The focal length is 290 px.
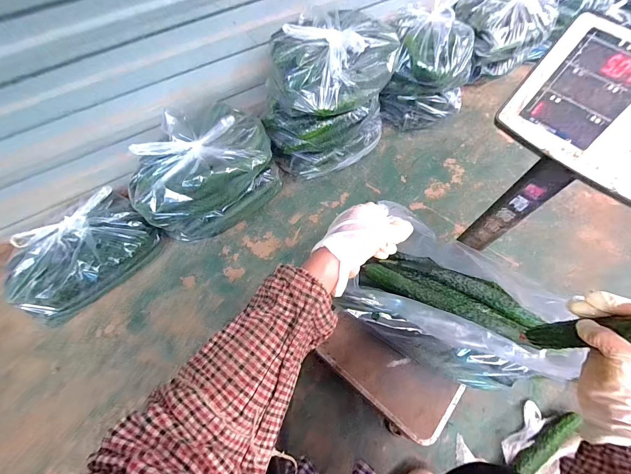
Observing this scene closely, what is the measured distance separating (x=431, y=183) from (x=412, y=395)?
0.68 meters

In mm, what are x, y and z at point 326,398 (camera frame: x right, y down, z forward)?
(27, 391, 710)

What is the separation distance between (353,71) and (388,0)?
1.431 ft

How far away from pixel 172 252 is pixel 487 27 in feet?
4.32

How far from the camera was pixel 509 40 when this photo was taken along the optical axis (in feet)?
3.42

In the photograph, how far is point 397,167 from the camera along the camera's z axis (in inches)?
41.03

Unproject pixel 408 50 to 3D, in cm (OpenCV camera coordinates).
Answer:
(28.3, -57.1, 89.5)

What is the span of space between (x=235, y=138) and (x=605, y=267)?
1.12m

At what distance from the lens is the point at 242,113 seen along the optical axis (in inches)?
34.43

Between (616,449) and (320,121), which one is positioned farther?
(320,121)

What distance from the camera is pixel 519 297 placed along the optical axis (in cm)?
46.4

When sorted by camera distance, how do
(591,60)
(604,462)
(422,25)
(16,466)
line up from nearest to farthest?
(604,462), (591,60), (16,466), (422,25)

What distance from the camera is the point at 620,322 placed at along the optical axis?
0.30 meters

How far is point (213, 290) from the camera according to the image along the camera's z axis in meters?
0.85

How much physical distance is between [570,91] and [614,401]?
372 millimetres

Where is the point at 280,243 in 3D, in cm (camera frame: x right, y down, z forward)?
(-11.0, 2.0, 91.4)

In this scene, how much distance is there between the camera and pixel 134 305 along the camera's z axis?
85.0 centimetres

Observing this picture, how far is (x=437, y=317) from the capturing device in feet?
1.69

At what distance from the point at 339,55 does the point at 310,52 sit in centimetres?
7.2

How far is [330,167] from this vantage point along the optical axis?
3.117 feet

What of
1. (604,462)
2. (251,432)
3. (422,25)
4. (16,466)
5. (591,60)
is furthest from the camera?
(422,25)

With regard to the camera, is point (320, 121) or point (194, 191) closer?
point (194, 191)
